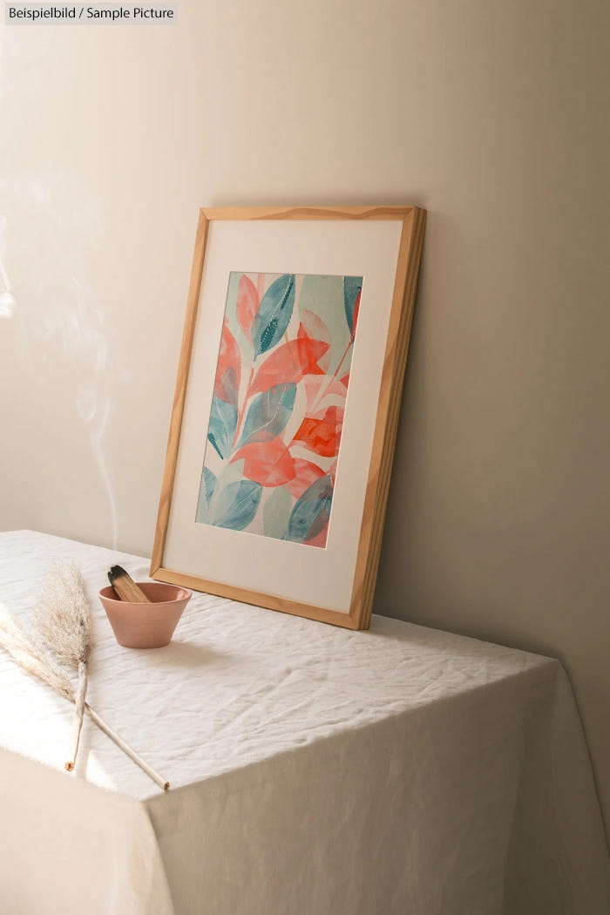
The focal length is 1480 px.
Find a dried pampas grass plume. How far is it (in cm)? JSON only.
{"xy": [67, 634], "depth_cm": 152.2}
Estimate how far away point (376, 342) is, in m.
1.730
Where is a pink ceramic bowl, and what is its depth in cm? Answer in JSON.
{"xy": [145, 615], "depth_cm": 155.1}
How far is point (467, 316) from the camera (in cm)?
170.5
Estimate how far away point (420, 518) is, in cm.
175.5
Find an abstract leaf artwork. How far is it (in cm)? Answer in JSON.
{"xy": [278, 403], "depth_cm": 181.1}
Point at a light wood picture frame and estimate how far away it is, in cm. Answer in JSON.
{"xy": [290, 407], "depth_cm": 180.0}
